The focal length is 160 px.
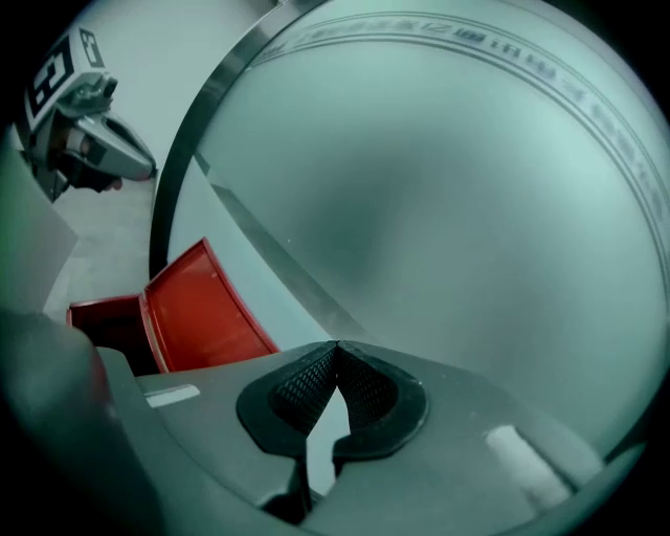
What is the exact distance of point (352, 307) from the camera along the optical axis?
0.576ft

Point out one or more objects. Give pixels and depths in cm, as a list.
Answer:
- lid [195, 309]: 24.5 cm

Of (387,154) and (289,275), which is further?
(289,275)

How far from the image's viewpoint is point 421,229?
14.0cm

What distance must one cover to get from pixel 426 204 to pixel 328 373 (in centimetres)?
16.6

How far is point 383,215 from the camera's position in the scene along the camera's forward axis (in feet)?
0.512

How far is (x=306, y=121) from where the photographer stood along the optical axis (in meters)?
0.197

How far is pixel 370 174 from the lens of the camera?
160 millimetres

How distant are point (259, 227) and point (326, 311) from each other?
174 mm

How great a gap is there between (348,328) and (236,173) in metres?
0.377

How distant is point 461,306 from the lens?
125 mm

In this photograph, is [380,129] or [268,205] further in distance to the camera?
[268,205]

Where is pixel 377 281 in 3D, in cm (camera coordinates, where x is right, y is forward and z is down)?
(4.3, 16.2, 1.6)

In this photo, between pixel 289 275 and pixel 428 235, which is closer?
pixel 428 235

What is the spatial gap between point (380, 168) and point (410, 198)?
0.160 feet

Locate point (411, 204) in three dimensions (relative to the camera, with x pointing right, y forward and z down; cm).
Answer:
(7.5, 14.3, -6.1)

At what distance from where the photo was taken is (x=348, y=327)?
0.587 feet

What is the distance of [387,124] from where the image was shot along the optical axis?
145 mm
